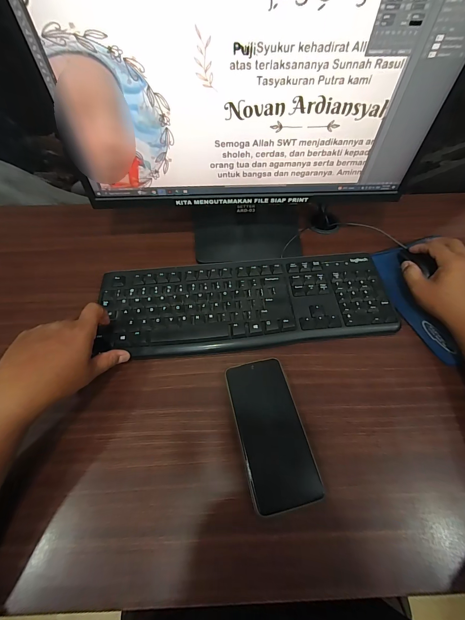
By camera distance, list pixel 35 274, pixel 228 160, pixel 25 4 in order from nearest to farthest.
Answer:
pixel 25 4
pixel 228 160
pixel 35 274

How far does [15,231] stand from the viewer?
21.27 inches

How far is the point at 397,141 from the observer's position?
38.7cm

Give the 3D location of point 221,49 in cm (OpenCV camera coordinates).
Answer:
(-1.2, -28.1, 29.9)

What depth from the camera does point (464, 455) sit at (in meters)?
0.32

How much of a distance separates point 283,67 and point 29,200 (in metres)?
0.55

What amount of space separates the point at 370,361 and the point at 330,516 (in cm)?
19.4

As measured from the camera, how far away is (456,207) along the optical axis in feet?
2.10

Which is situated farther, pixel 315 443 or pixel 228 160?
pixel 228 160

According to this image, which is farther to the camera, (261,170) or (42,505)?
(261,170)

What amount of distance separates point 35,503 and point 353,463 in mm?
355

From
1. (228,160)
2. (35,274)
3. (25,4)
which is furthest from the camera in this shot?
(35,274)

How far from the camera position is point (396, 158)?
1.339ft

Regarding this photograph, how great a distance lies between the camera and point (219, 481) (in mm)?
308

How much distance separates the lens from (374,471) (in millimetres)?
313

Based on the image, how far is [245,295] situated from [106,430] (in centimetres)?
25.6

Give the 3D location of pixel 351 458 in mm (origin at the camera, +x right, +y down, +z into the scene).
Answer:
(138, 171, 319)

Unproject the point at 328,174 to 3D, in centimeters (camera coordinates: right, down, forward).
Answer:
(14.6, -20.6, 42.1)

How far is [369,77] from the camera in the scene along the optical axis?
0.32 meters

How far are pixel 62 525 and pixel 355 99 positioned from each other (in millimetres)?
589

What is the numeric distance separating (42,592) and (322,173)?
591mm

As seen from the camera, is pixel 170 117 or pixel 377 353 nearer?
pixel 170 117

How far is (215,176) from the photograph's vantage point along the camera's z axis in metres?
0.41
